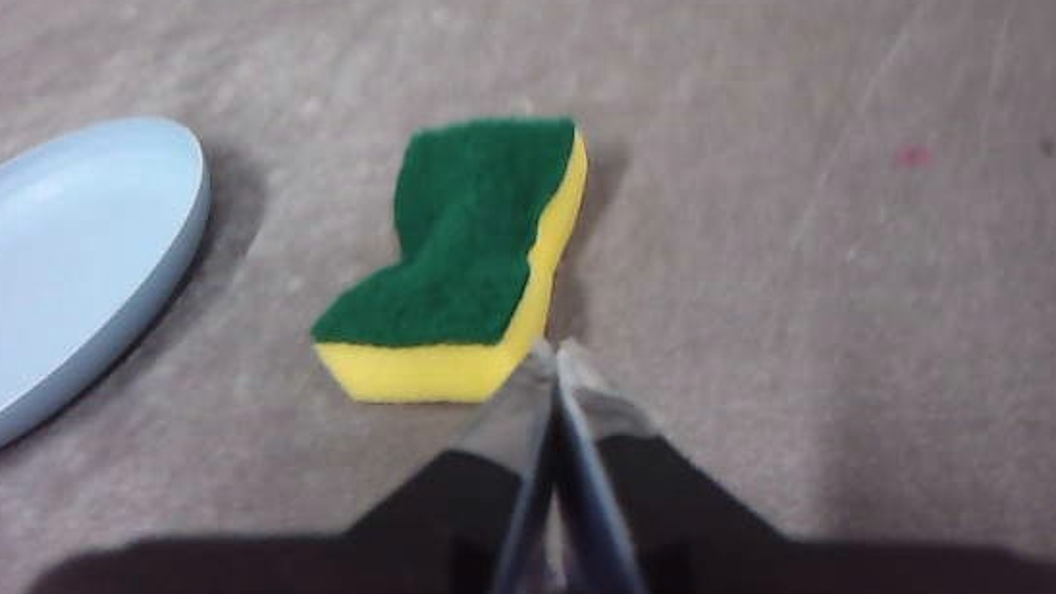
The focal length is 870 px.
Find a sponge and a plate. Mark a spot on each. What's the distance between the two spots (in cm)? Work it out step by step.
Sponge: at (440, 324), depth ≈ 24.7 cm
Plate: at (60, 253), depth ≈ 40.1 cm
Difference in the image plane ≈ 19.5 cm
Depth difference = 40.1 - 24.7 = 15.4 cm
Straight-line distance = √(difference in the image plane² + depth difference²) = √(19.5² + 15.4²) = 24.8 cm
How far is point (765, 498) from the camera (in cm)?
21.3
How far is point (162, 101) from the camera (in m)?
0.506
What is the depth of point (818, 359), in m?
0.236
